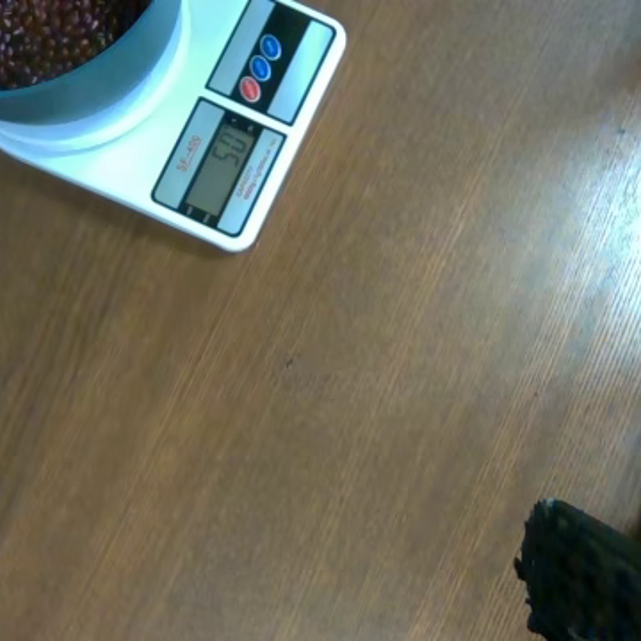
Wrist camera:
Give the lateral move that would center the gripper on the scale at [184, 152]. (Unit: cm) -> 5 centimeters left
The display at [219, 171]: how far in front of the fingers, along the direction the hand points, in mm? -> ~263 millimeters
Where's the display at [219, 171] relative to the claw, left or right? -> Left
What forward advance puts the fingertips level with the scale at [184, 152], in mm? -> ~269 millimeters
